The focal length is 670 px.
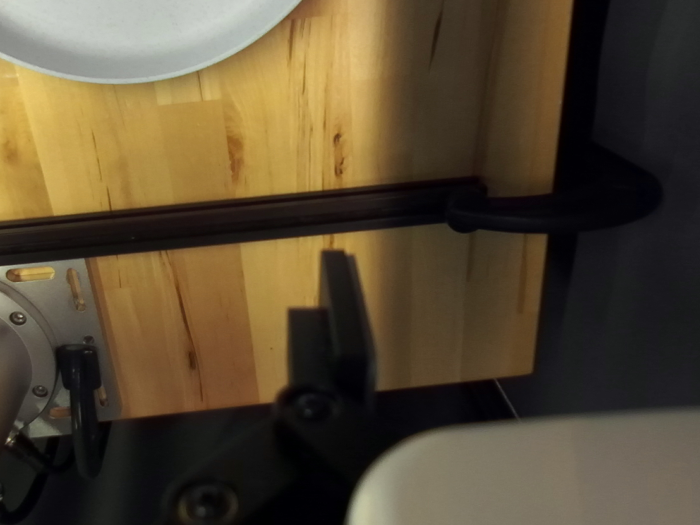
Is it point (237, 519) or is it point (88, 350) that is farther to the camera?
point (88, 350)

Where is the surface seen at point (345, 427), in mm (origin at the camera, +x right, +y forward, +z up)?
(-1, 98, -24)

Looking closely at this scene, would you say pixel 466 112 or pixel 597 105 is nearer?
pixel 466 112

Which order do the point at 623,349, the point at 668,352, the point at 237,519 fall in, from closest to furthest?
the point at 237,519 → the point at 668,352 → the point at 623,349

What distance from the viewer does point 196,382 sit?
17.26 inches

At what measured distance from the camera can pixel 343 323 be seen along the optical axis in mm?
117

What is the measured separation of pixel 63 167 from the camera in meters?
0.363

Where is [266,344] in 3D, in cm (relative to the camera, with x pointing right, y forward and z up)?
(-5.5, 43.3, -5.4)

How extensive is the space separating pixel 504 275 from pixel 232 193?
0.183 m

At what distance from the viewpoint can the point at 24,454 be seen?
0.416 meters

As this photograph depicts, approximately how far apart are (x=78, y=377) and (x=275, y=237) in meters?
0.155

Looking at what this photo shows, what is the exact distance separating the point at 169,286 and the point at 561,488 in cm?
35.7

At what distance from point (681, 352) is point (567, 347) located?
4.18 inches

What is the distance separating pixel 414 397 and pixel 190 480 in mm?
408

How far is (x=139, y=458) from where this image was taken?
502 mm

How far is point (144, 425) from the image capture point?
1.600 ft

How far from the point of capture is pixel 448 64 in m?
0.376

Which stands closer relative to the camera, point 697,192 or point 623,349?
point 697,192

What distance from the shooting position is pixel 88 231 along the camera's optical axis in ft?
1.208

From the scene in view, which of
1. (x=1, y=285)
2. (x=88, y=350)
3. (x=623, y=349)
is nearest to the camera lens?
(x=1, y=285)

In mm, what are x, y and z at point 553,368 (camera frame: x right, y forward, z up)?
(165, 570, -87)

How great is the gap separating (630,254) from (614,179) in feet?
0.294

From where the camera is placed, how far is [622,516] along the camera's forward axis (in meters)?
0.070
